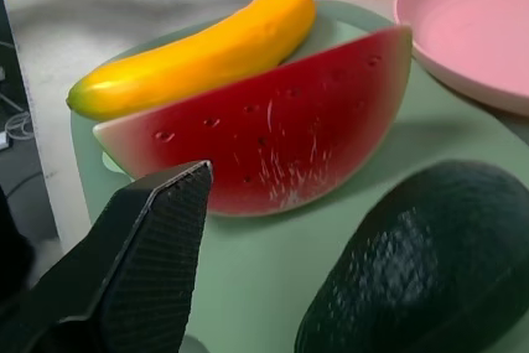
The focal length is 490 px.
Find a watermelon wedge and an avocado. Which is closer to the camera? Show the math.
Watermelon wedge: at (285, 133), depth ≈ 18.9 cm
Avocado: at (440, 269), depth ≈ 12.6 cm
Compare the depths: 12.6 < 18.9
Closer to the camera: avocado
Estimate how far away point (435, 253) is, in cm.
12.9
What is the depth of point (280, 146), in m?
0.189
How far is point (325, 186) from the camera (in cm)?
20.4
